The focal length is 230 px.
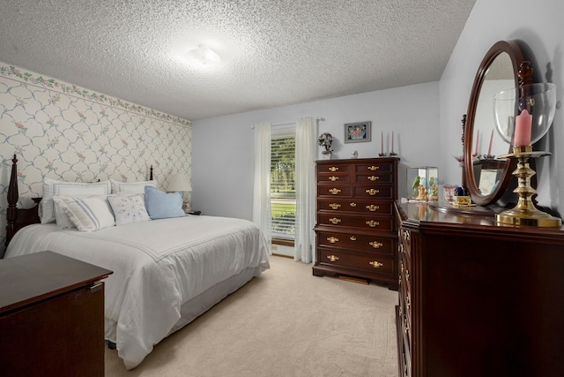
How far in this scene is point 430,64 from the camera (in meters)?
2.52

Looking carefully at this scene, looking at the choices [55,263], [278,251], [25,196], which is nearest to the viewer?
[55,263]

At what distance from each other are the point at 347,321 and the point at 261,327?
2.46ft

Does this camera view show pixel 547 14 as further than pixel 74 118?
No

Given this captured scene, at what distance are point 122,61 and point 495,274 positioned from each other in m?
3.26

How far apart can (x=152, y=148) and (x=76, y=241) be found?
7.68 feet

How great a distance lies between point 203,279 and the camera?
2008 mm

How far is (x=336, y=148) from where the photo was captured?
3488mm

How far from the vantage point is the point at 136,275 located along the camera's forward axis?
61.2 inches

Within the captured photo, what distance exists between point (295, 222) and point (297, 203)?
0.31 m

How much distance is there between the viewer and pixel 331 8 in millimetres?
1695

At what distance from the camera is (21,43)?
212 cm

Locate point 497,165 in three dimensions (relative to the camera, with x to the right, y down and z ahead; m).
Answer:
(1.02, -0.11, 1.11)

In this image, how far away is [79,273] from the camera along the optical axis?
0.96 meters

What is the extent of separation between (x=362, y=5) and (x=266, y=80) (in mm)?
1443

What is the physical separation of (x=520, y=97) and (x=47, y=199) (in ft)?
12.8

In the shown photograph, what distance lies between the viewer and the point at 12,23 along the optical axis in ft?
6.07

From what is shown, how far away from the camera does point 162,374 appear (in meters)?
1.46

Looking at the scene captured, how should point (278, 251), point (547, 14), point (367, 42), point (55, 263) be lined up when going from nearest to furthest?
point (547, 14) → point (55, 263) → point (367, 42) → point (278, 251)

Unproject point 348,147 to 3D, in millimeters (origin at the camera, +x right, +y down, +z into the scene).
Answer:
(971, -592, 3410)

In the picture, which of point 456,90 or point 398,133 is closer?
point 456,90

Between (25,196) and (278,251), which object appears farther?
(278,251)

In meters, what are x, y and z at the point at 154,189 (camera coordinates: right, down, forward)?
(-1.78, 0.01, 3.27)
